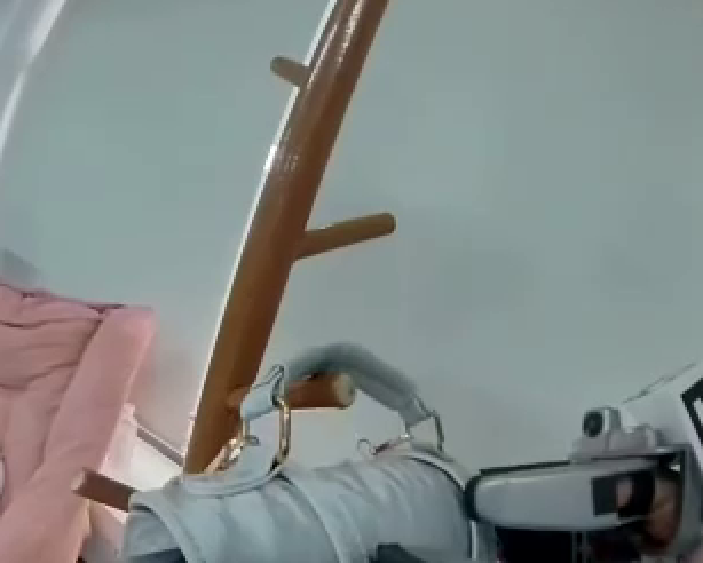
Give the depth of the coat rack near (301,188) relative to the camera.
a) 0.211 metres b) 0.439 metres c) 0.912 metres
Answer:
a) 0.211 metres
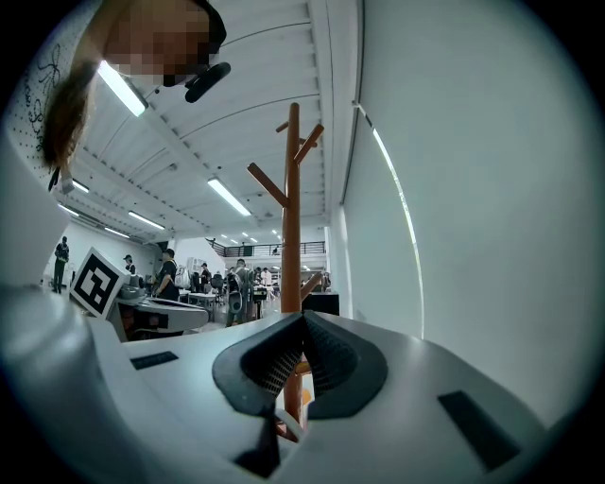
Give the depth of the coat rack near (292,208) relative to the camera.
a) 0.259 metres b) 0.555 metres
Answer:
a) 0.259 metres
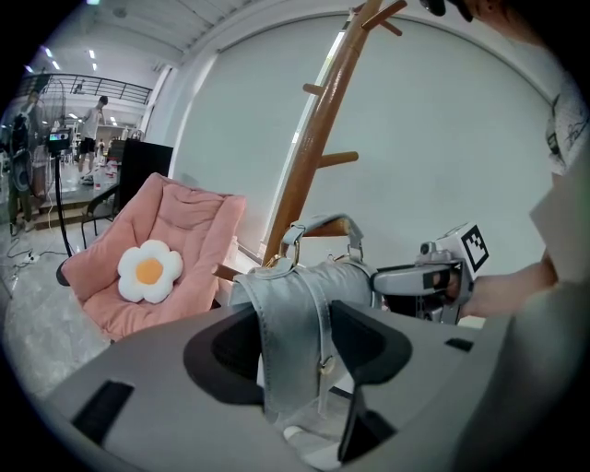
Give the depth of the point at (423,253) relative to the camera.
a) 0.123 metres b) 0.178 metres c) 0.085 metres
Answer:
b) 0.178 metres
